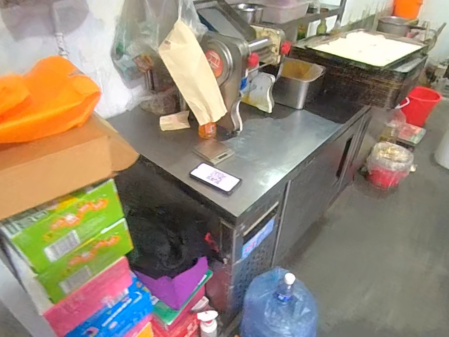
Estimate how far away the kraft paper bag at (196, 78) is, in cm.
104.1
